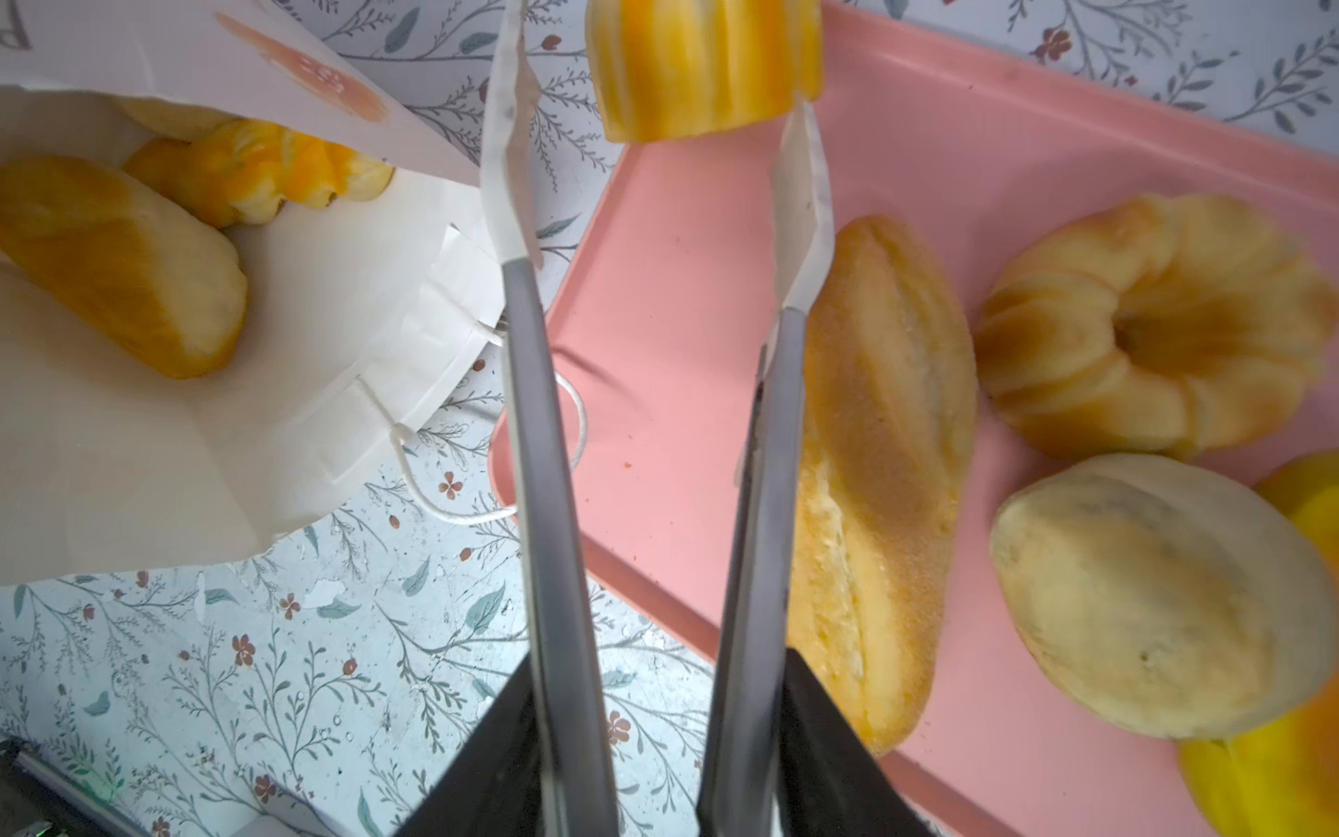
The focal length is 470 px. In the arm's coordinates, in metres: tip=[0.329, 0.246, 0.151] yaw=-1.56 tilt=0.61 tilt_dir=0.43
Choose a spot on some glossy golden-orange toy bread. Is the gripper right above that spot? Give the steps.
Glossy golden-orange toy bread: at (890, 370)
Spot straight below the gripper: (659, 675)
Offset right in the image ~ 0.061 m
Offset up in the image ~ 0.068 m
Image right, in the arm's axes = (cos(yaw), sin(yaw)) = (cos(-1.56), sin(-1.56)) = (0.011, -1.000)
Image up, in the arm's axes = (-sin(yaw), cos(yaw)) = (1.000, 0.011)
Move = offset right * image right + offset up * image up = 0.061 * (0.011, -1.000) + 0.068 * (1.000, 0.011) = (0.069, -0.060) m
New position = tip + move = (0.329, 0.246) + (0.069, -0.060) = (0.398, 0.186) m
Length of the move = sqrt(0.069**2 + (-0.060)**2) = 0.091 m
Lined up (within 0.02 m)? 0.091 >= 0.02, so no
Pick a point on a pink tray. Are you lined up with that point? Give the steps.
Pink tray: at (983, 146)
Spot straight below the gripper: (659, 675)
Offset right in the image ~ 0.109 m
Offset up in the image ~ 0.163 m
Image right, in the arm's axes = (cos(yaw), sin(yaw)) = (cos(-1.56), sin(-1.56)) = (0.011, -1.000)
Image up, in the arm's axes = (-sin(yaw), cos(yaw)) = (1.000, 0.011)
Move = offset right * image right + offset up * image up = 0.109 * (0.011, -1.000) + 0.163 * (1.000, 0.011) = (0.164, -0.107) m
New position = tip + move = (0.329, 0.246) + (0.164, -0.107) = (0.493, 0.139) m
Length of the move = sqrt(0.164**2 + (-0.107)**2) = 0.196 m
Lined up (within 0.02 m)? 0.196 >= 0.02, so no
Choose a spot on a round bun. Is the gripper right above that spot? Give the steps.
Round bun: at (1155, 329)
Spot straight below the gripper: (659, 675)
Offset right in the image ~ 0.146 m
Offset up in the image ~ 0.080 m
Image right, in the arm's axes = (cos(yaw), sin(yaw)) = (cos(-1.56), sin(-1.56)) = (0.011, -1.000)
Image up, in the arm's axes = (-sin(yaw), cos(yaw)) = (1.000, 0.011)
Move = offset right * image right + offset up * image up = 0.146 * (0.011, -1.000) + 0.080 * (1.000, 0.011) = (0.082, -0.145) m
New position = tip + move = (0.329, 0.246) + (0.082, -0.145) = (0.411, 0.101) m
Length of the move = sqrt(0.082**2 + (-0.145)**2) = 0.167 m
Lined up (within 0.02 m)? 0.167 >= 0.02, so no
